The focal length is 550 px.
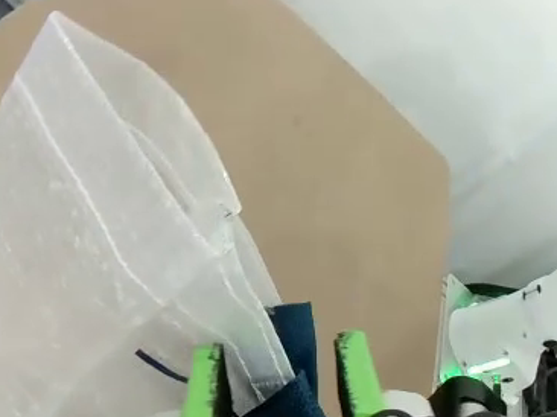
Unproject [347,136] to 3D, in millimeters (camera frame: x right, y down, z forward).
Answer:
(90, -95, 715)

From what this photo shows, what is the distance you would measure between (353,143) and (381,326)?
0.249m

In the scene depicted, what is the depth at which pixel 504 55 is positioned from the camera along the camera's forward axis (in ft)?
3.573

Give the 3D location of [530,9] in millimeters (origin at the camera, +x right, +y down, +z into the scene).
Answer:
(507, -405, 991)

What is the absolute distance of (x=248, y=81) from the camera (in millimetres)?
632

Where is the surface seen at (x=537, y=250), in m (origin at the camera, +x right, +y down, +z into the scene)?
(0.740, 0.119, 1.458)

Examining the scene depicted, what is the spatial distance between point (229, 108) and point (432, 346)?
36.7 centimetres

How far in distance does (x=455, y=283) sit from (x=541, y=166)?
45.8 centimetres

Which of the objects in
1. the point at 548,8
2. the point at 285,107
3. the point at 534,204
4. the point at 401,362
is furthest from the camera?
the point at 534,204

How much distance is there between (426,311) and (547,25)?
710mm

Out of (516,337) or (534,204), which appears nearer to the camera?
(516,337)

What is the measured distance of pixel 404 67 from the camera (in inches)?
47.36

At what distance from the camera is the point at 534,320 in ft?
2.622

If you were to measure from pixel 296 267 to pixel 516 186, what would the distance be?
0.986 meters

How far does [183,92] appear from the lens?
55.4 cm

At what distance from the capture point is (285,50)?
2.326 feet

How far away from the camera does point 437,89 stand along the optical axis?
1214mm

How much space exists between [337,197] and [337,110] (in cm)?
14.6

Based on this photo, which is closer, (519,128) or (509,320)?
(509,320)

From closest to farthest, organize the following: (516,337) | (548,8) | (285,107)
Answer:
(285,107), (516,337), (548,8)

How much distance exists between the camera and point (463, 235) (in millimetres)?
1518

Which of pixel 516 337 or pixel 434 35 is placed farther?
pixel 434 35

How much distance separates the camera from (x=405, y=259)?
67.6cm
